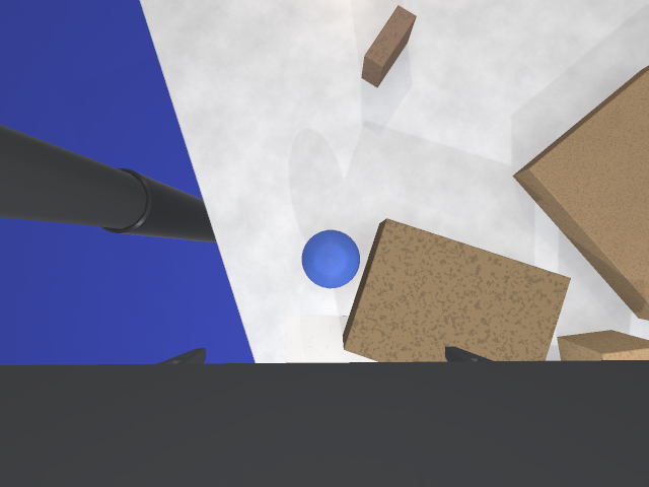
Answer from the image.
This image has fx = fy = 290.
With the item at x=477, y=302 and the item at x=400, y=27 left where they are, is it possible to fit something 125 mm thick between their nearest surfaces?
Yes

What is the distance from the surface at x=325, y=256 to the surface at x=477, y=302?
183 mm

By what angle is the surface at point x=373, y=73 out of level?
90 deg

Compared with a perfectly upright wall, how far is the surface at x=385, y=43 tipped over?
90 deg

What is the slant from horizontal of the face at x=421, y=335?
0 deg

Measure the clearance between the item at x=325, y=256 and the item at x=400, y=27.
212 mm

